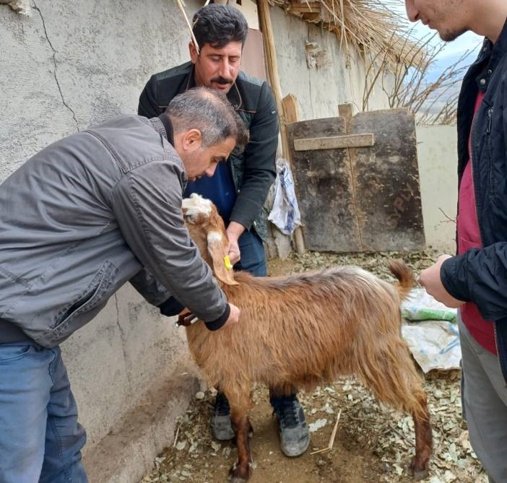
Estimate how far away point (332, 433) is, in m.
3.010
